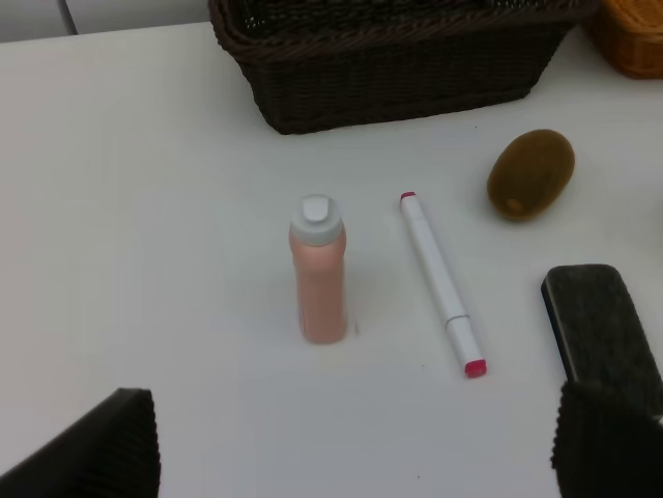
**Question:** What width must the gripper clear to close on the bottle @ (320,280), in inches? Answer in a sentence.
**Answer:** Width-wise, the bottle @ (320,280) comes in at 1.2in.

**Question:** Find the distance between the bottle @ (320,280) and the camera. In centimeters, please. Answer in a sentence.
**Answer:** Measured from the camera, the bottle @ (320,280) is 37.3cm away.

